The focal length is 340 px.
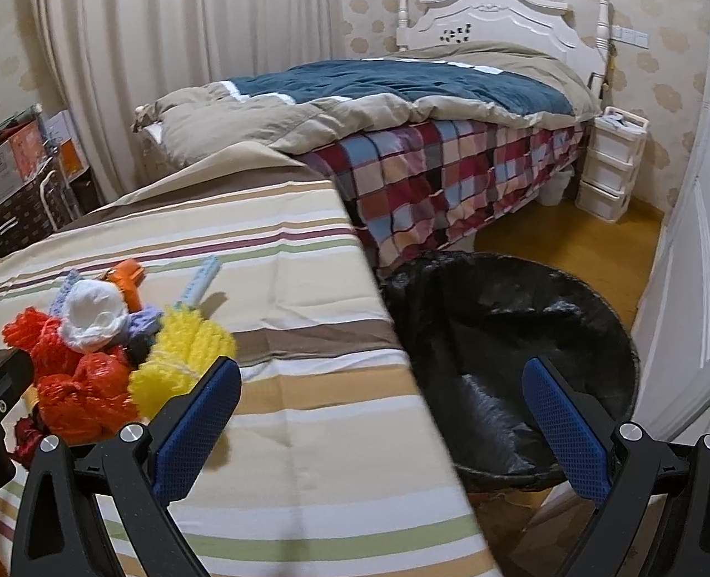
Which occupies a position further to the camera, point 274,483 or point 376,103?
point 376,103

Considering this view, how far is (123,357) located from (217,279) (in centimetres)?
11.1

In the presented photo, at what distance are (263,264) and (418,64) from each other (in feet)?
5.480

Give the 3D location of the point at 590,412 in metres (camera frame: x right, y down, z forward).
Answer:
(0.061, 0.034, 0.070)

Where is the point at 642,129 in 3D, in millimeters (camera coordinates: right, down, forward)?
(1451, -788, 1140)

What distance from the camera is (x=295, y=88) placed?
2.972ft

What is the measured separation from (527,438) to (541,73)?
5.375ft

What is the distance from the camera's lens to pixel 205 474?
0.154 meters

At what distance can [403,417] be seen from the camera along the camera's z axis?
0.177 meters

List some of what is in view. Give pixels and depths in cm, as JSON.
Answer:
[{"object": "black bag", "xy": [515, 344], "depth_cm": 37.9}, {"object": "yellow wad", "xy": [182, 356], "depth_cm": 16.6}, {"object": "bed", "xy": [437, 128], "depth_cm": 71.1}]

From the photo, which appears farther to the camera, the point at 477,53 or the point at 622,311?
the point at 477,53

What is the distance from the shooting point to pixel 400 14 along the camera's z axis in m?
1.991

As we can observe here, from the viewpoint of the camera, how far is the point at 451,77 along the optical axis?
1.065 m

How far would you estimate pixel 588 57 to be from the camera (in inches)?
48.85

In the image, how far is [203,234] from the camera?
0.341 meters

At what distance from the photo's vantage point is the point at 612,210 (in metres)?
1.381

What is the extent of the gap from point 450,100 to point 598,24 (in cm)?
153.1

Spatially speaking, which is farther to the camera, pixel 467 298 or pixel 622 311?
pixel 622 311
